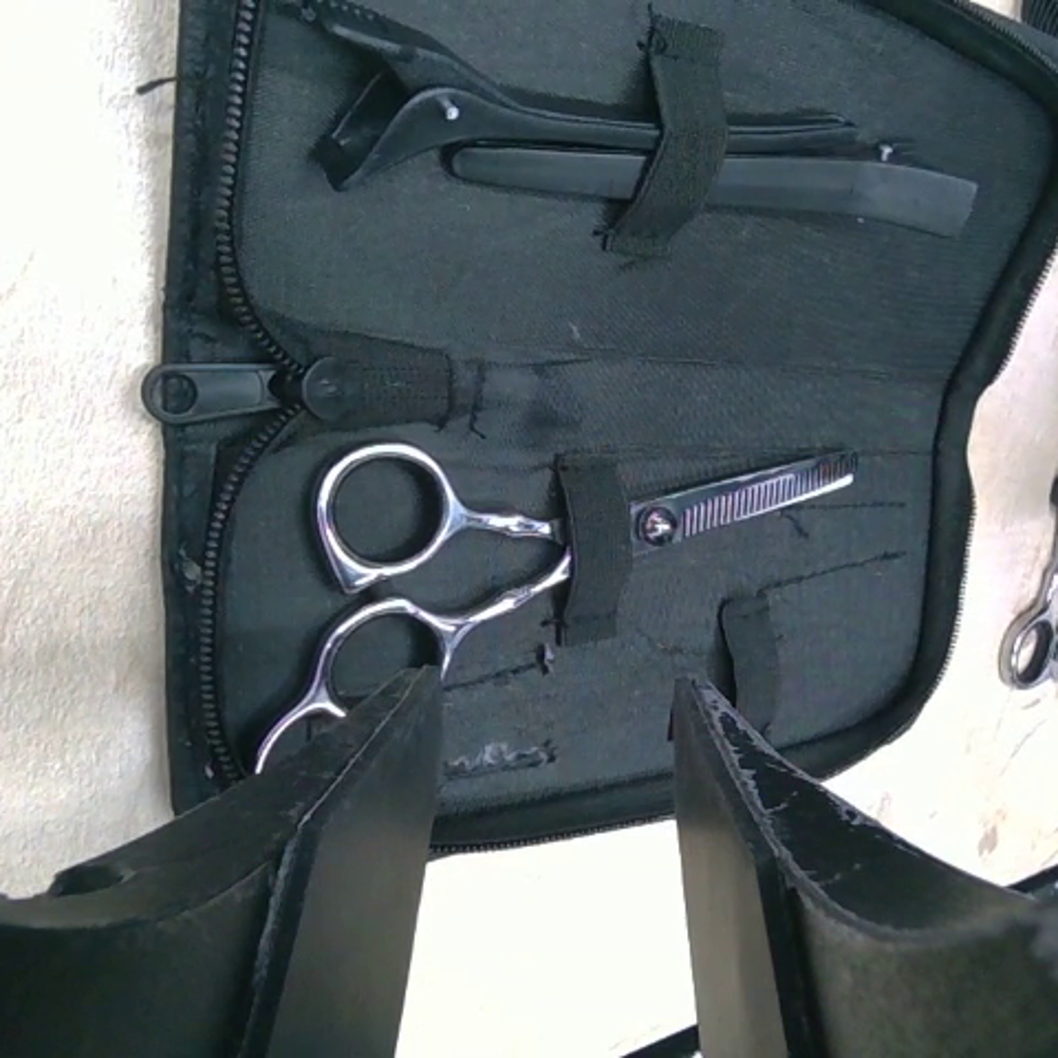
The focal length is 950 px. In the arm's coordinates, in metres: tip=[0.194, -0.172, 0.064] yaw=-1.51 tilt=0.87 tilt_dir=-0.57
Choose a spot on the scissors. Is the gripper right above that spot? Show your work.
Scissors: pixel (677, 516)
Going straight down, the gripper lands at: (428, 626)
Error right in the picture ≈ 0.060 m
Error up in the picture ≈ 0.017 m
Picture right, in the arm's axes = (cos(yaw), sin(yaw)) = (cos(-1.51), sin(-1.51)) = (0.061, -0.998)
Picture up, in the arm's axes = (-sin(yaw), cos(yaw)) = (0.998, 0.061)
Move = error right × picture right + error up × picture up = 0.060 × (0.061, -0.998) + 0.017 × (0.998, 0.061) = (0.021, -0.059) m
Goal = tip + move = (0.194, -0.172) + (0.021, -0.059) = (0.215, -0.231) m
Distance to move = √(0.021² + (-0.059)²) = 0.063 m
Lined up (within 0.02 m)? 0.063 ≥ 0.02, so no
